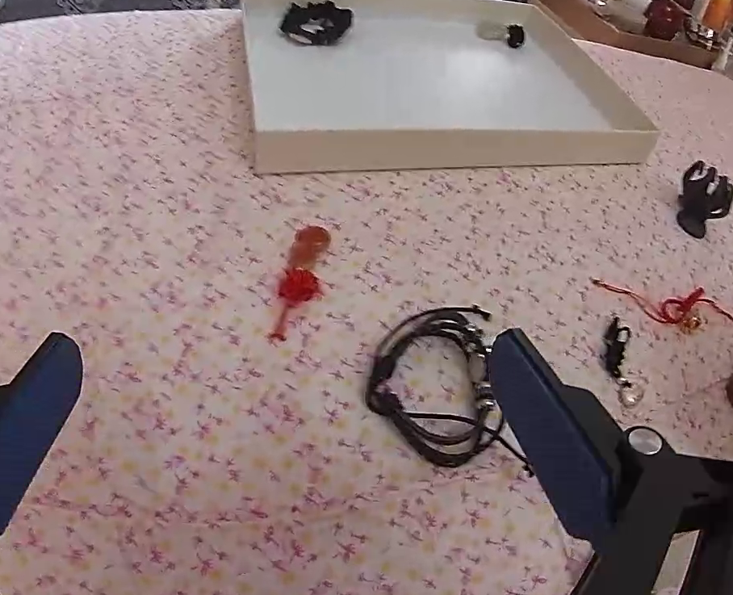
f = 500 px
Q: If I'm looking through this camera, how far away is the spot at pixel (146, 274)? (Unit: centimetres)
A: 24
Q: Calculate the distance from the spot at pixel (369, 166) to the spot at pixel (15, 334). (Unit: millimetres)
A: 229
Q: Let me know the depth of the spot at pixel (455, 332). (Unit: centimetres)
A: 25
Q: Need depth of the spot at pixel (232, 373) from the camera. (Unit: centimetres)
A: 22
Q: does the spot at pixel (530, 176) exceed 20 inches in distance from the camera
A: no
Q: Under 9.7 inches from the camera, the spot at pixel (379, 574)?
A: yes
